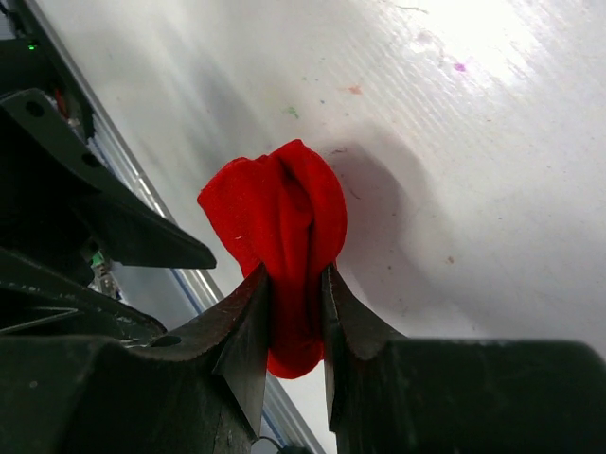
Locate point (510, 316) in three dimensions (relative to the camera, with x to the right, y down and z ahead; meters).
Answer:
(0.070, 0.032, 0.129)

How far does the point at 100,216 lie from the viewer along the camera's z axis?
0.637 feet

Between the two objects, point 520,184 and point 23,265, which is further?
point 23,265

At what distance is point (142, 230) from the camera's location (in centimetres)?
19.1

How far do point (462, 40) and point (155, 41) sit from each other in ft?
0.678

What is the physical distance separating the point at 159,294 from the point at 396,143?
474 mm

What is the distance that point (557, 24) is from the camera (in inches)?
3.46

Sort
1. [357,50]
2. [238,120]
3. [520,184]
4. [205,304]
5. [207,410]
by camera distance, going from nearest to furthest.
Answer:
[207,410] → [520,184] → [357,50] → [238,120] → [205,304]

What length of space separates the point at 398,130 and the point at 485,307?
0.072 metres

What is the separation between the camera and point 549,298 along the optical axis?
0.382 feet

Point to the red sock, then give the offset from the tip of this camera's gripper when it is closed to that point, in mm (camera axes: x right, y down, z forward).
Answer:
[284, 236], offset (-3, -15, -27)

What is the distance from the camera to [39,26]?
41.7 centimetres

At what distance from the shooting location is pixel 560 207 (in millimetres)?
104

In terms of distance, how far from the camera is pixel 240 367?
0.084 meters

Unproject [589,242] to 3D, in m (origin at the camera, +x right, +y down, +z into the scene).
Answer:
(0.077, 0.005, 0.102)

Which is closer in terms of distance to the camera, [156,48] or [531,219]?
[531,219]

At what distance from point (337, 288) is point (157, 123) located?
0.784 feet

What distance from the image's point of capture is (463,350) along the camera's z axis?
0.108 ft
